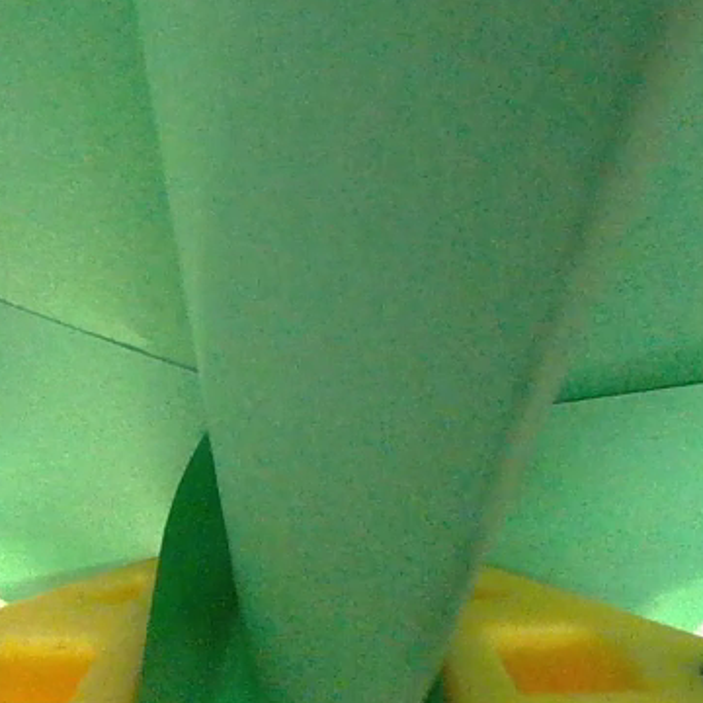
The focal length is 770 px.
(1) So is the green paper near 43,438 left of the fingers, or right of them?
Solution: Left.
